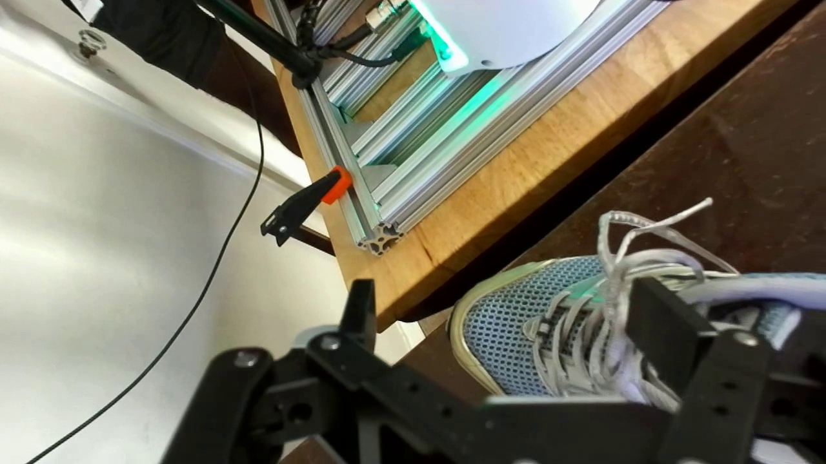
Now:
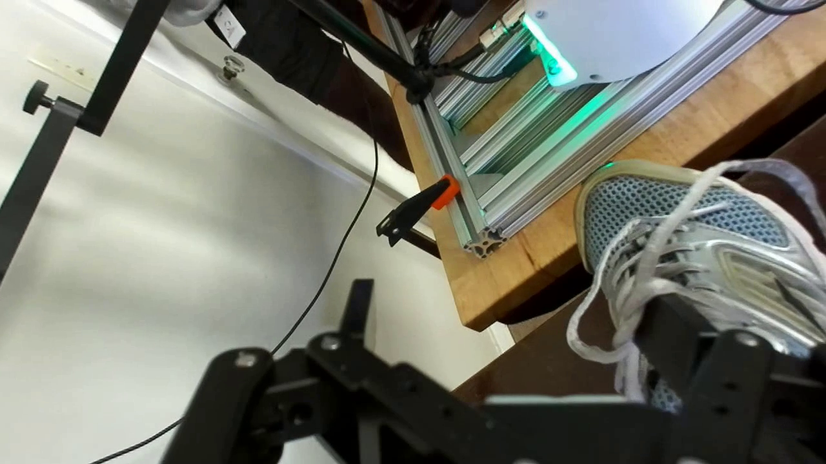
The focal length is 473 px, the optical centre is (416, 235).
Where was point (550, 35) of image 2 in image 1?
[440, 17]
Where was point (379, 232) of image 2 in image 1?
[264, 231]
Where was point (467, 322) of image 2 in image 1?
hidden
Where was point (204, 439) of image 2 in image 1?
on the gripper
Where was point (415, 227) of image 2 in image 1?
[305, 223]
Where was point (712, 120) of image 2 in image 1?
[600, 109]
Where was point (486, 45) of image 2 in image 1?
[374, 25]
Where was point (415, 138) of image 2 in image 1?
[304, 126]
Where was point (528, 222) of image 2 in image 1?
[424, 215]
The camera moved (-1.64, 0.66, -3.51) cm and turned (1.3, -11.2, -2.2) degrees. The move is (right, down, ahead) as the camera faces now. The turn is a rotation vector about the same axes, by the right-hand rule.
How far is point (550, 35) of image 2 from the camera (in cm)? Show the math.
Match in image 1: (440, 17)
Lens distortion: small
With the camera's turn undone = (440, 17) rotated by (-1.3, 11.2, 2.2) degrees = (543, 26)
Shift in y = 26 - 35 = -9 px, too small to triangulate
Depth by eye ~ 41.2 cm
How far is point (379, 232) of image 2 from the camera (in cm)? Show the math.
Match in image 1: (264, 231)
Lens distortion: small
With the camera's turn undone = (264, 231) rotated by (-1.3, 11.2, 2.2) degrees = (361, 238)
Shift in x = 361 - 379 = -18 px
Pixels from centre = 361 - 416 = -55 px
Depth = (focal length * move right - pixels from centre * move ahead) / shift = (473 * (-1.64) - (-55) * (-3.51)) / (-18) = (-775.72 - 193.05) / (-18) = -968.77 / (-18) = 53.8 cm
